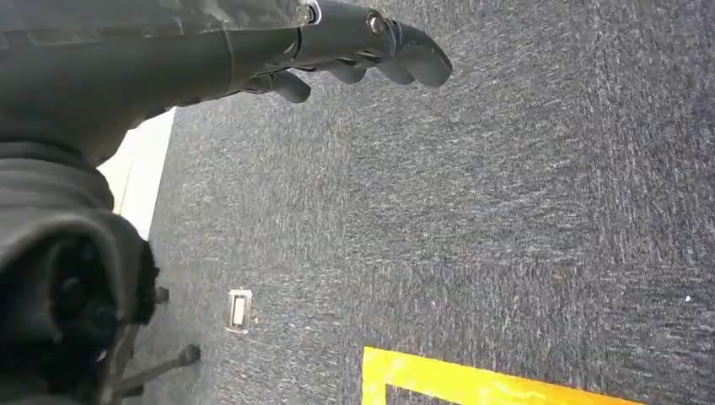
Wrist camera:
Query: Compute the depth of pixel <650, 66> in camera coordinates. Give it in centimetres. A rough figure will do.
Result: 51
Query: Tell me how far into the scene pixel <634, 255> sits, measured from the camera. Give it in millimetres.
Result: 478
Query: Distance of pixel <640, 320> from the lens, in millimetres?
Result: 460
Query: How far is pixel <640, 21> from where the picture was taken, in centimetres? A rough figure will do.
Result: 53
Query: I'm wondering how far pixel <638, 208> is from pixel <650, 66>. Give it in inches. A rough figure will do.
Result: 8
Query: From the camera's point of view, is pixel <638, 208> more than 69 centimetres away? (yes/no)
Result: No
